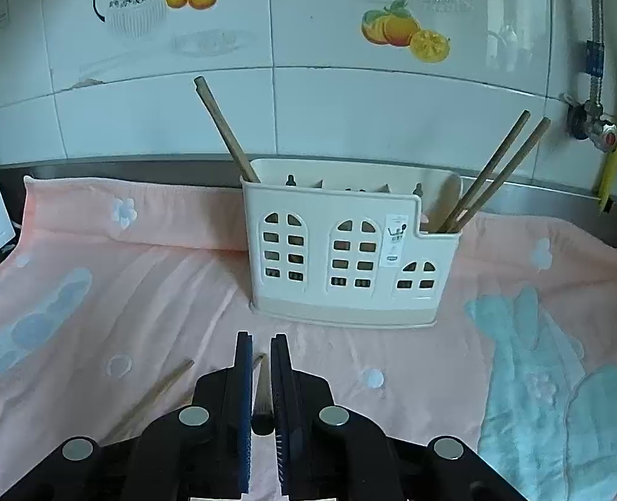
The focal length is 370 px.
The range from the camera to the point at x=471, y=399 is 29 cm.
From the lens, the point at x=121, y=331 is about 34 cm away.
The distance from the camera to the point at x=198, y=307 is 38 cm.
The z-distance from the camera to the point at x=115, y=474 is 6 cm.
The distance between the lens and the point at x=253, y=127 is 43 cm.
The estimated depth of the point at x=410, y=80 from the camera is 38 cm.
